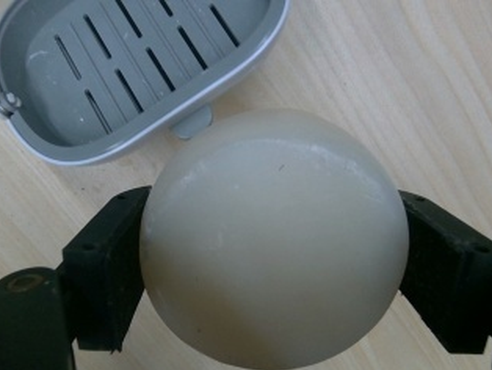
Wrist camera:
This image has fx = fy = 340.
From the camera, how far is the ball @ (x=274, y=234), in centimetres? Around 7.4 centimetres.
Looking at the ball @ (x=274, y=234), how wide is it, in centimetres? 6.3 centimetres
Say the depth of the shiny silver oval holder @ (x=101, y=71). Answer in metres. The camera is 0.150 metres from the shiny silver oval holder @ (x=101, y=71).
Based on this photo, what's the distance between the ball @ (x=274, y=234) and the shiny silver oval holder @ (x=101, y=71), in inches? roughly 4.7 inches
